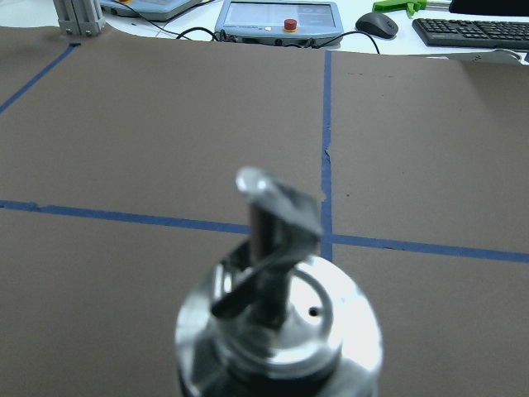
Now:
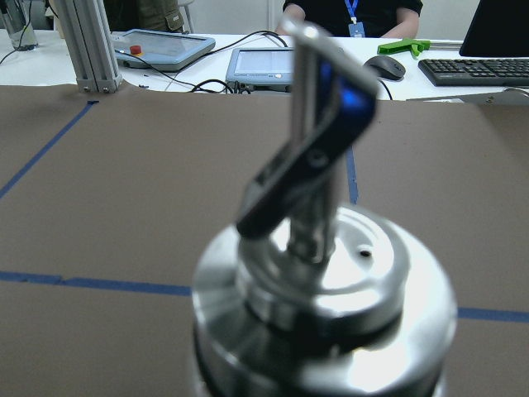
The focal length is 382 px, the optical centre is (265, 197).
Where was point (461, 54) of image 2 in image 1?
[450, 11]
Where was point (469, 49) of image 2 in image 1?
[456, 6]
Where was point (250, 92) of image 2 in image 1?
[237, 42]
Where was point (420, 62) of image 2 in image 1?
[414, 21]
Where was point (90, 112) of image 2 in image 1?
[72, 54]
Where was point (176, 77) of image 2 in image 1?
[165, 27]
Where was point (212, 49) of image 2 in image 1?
[203, 0]
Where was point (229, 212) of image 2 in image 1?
[203, 153]
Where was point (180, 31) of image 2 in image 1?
out of view
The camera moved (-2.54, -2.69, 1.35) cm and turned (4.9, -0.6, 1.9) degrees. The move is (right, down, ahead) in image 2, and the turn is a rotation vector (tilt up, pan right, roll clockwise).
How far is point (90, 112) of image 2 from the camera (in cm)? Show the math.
In image 1: (72, 54)
Lens distortion: small
With the camera's turn undone = (72, 54) rotated by (-4.9, 0.6, -1.9) degrees = (78, 97)
Shift in y = 97 − 112 = -15 px
Pixels from centre = 97 − 197 = -100 px
Depth = (focal length × move down − pixels from centre × move ahead) / shift = (382 × (-2.69) − (-100) × 1.35) / (-15) = (-1027.58 − (-135)) / (-15) = -892.58 / (-15) = 59.5 cm
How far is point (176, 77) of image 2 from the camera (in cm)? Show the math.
In image 1: (165, 27)
Lens distortion: small
With the camera's turn undone = (165, 27) rotated by (-4.9, 0.6, -1.9) degrees = (168, 68)
Shift in y = 68 − 77 = -9 px, too small to triangulate
Estimated depth ≈ 96.4 cm
